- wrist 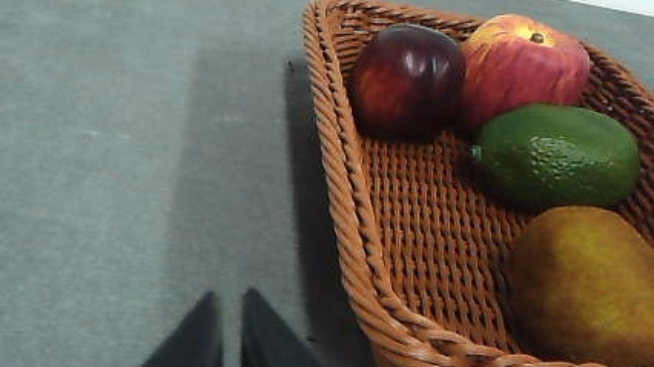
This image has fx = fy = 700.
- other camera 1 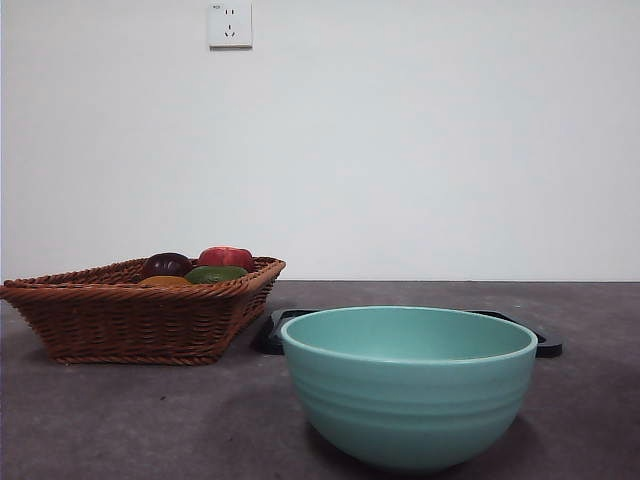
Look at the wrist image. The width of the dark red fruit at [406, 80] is 6.0 cm.
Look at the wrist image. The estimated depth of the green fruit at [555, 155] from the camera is 33.3 cm.
